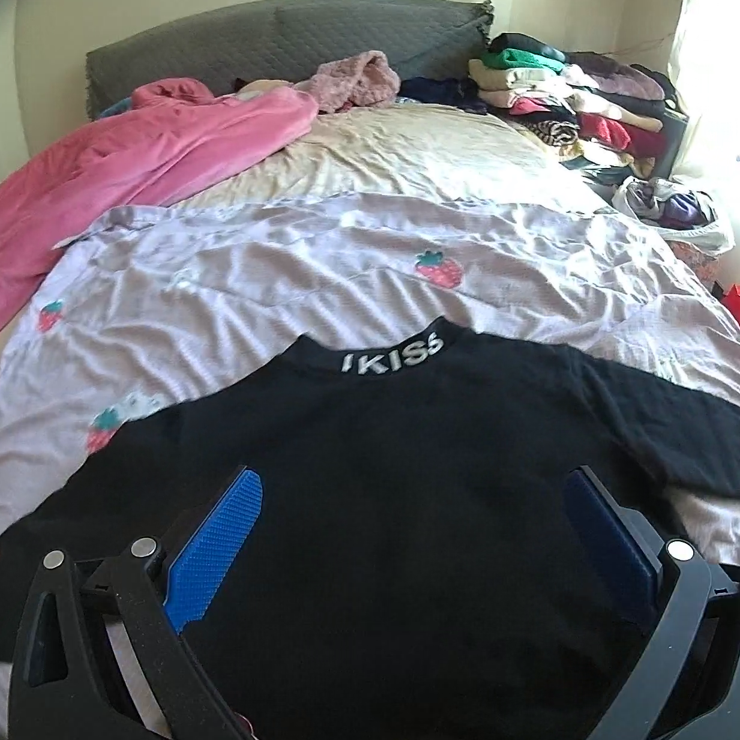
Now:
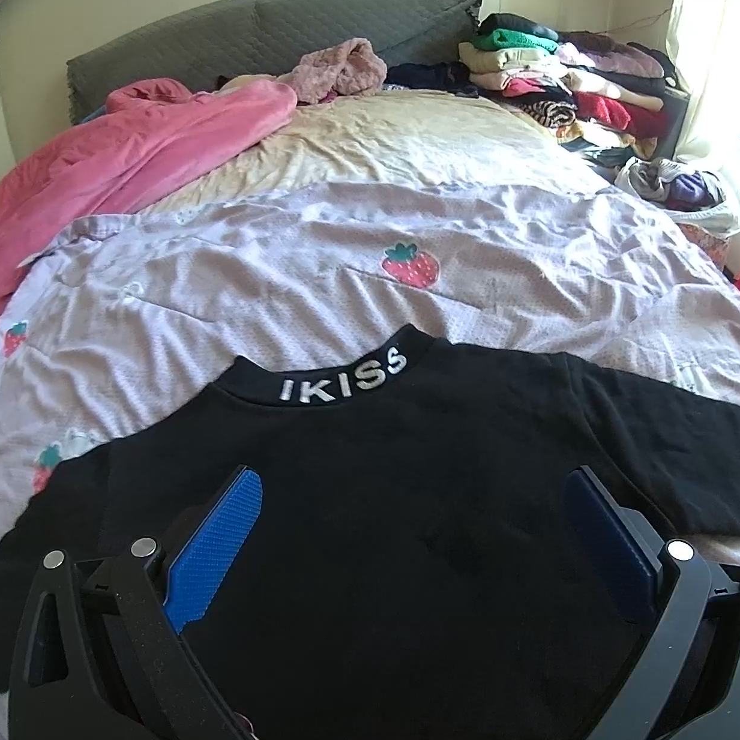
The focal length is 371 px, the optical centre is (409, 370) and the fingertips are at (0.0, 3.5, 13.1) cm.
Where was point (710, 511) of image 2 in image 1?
[685, 470]
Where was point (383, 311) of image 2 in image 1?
[419, 305]
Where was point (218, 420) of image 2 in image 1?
[288, 384]
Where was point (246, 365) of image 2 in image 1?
[309, 342]
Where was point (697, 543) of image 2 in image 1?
[676, 494]
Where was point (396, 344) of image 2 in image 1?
[434, 331]
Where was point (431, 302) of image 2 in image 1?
[458, 300]
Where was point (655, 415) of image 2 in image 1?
[640, 396]
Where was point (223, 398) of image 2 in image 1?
[293, 367]
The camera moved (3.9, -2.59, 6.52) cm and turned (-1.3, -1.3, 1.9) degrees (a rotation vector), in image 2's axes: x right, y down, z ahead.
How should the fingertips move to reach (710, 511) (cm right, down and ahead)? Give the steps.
In image 1: (685, 470)
Lens distortion: too large to triangulate
Estimated depth: about 18.5 cm
Right of the camera: about 21.5 cm
Down from the camera: about 10.1 cm
Offset = (right, down, depth) - fingertips = (21.5, 10.1, 18.5) - (0.0, 3.5, 13.1) = (21.5, 6.6, 5.4) cm
Would closing now pinch that exact spot? no
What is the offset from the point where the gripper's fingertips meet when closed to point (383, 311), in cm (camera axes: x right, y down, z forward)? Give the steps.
In image 1: (419, 305)
Lens distortion: small
Without the rotation = (419, 305) rotated by (1.3, 1.3, -1.9) degrees = (425, 296)
Disparity in x = 425 - 383 = 42 px
Pixels from centre = 425 - 409 = 16 px
Depth = (focal length * move right - pixels from centre * move ahead) / disparity = (371 * 3.9 - 16 * 6.52) / 42 = (1446.9 - 104.32) / 42 = 1342.58 / 42 = 32.0 cm
Right of the camera = (x - centre x) * depth / focal length = (383 - 409) * 32.0 / 371 = -2.2 cm
Down from the camera = (y - centre y) * depth / focal length = (311 - 370) * 32.0 / 371 = -5.1 cm
Offset = (right, down, depth) - fingertips = (-2.2, -5.1, 32.0) - (0.0, 3.5, 13.1) = (-2.2, -8.6, 18.9) cm
Would closing now pinch that exact spot? no
